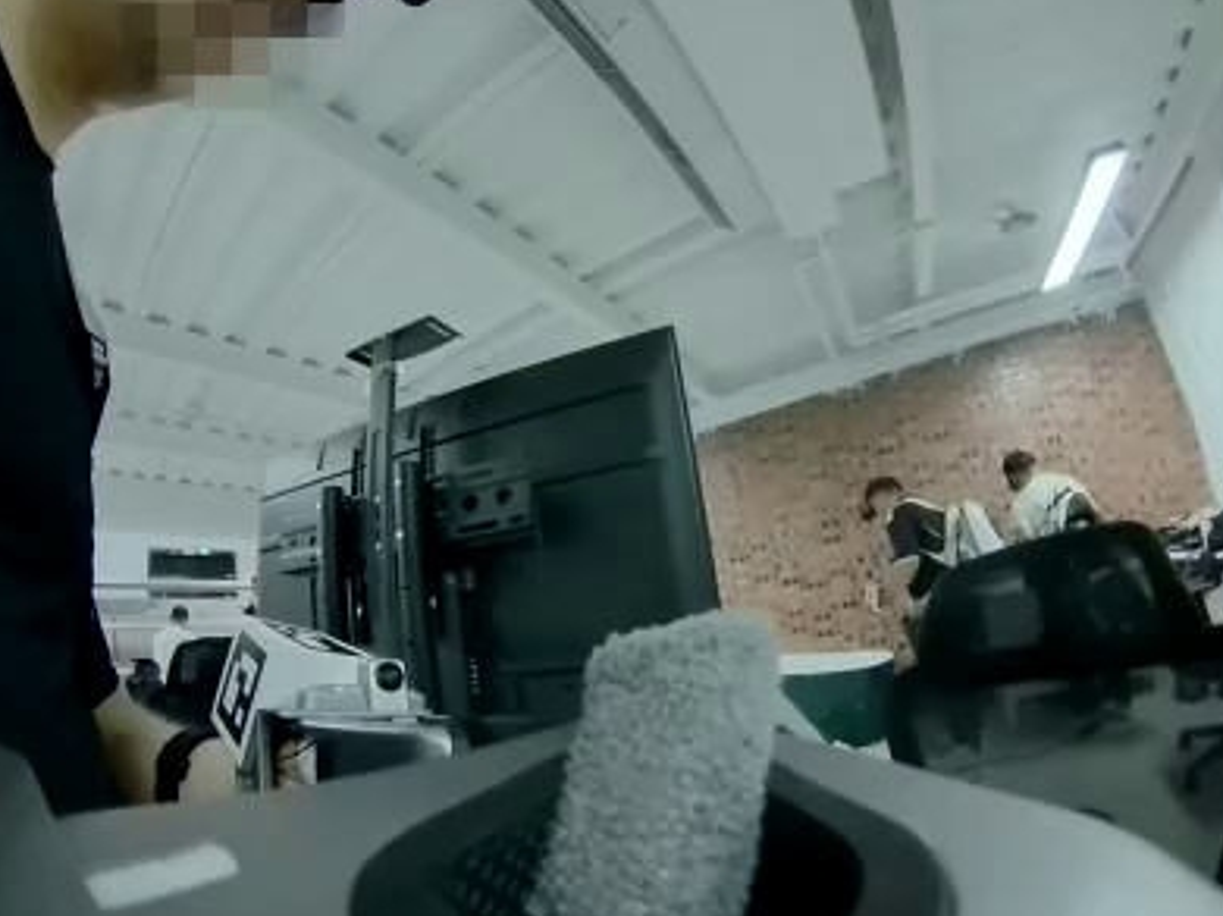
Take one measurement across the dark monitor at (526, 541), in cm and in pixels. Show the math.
Physical span ≈ 52.1 cm
Edges: (401, 563), (700, 511)
Span in the image = √((700 - 401)² + (563 - 511)²) = 303 px
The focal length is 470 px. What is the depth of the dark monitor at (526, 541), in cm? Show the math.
Distance from the camera = focal length · physical span / span in the image = 470 · 52.1 / 303 = 80.8 cm
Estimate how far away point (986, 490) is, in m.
2.965
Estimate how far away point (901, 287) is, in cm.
294.4
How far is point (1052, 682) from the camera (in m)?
0.481
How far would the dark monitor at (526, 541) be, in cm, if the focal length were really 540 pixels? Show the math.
Distance from the camera = focal length · physical span / span in the image = 540 · 52.1 / 303 = 92.9 cm
